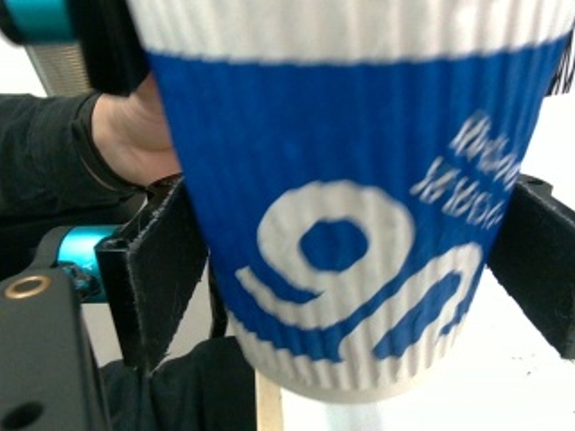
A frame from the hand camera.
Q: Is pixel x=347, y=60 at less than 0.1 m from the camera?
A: yes
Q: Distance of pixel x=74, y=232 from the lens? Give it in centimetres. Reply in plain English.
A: The camera sees pixel x=74, y=232 at a depth of 8.6 cm.
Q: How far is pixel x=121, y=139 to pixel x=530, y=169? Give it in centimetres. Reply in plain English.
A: The Euclidean distance from pixel x=121, y=139 to pixel x=530, y=169 measures 40.2 cm.
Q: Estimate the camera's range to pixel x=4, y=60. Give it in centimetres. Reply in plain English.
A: From where the picture was taken, pixel x=4, y=60 is about 204.5 cm away.
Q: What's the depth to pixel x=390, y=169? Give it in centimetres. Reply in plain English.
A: Seen from the camera, pixel x=390, y=169 lies at a depth of 6.5 cm.
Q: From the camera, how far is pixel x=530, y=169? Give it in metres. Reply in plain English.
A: The range from the camera to pixel x=530, y=169 is 0.405 m.
